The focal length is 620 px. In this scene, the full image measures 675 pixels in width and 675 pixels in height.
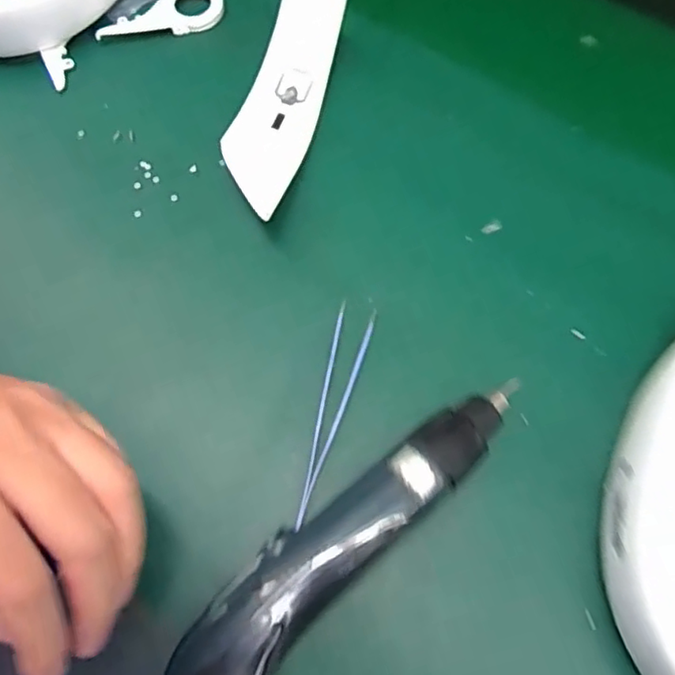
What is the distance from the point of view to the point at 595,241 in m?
0.400

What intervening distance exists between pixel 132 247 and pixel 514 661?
297 millimetres

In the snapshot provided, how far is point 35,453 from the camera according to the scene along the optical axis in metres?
0.204

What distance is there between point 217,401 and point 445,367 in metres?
0.139

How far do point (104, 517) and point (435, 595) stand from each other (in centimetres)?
17.1

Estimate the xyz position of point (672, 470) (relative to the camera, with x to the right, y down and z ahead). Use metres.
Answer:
(0.148, 0.058, 0.299)

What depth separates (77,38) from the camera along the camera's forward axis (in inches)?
16.28

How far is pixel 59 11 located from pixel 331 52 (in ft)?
0.609

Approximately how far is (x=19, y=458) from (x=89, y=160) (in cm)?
25.2

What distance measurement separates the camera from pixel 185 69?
414mm

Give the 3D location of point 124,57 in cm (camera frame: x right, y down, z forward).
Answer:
(-15.4, -20.2, 41.8)

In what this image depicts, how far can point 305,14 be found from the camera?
400 mm

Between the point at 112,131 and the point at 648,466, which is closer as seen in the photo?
the point at 648,466

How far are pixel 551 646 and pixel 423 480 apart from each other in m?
0.094

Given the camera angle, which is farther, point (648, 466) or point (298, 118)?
point (298, 118)

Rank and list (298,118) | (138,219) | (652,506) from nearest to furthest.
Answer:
(652,506), (138,219), (298,118)

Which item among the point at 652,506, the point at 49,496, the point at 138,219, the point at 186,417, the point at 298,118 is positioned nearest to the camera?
the point at 49,496

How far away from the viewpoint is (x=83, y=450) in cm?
21.7

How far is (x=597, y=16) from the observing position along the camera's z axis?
1.543 ft

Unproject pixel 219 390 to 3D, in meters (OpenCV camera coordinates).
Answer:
(-0.066, 0.028, 0.335)

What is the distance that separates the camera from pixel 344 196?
389mm

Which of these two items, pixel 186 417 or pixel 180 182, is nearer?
pixel 186 417

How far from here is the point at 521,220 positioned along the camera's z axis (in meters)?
0.407
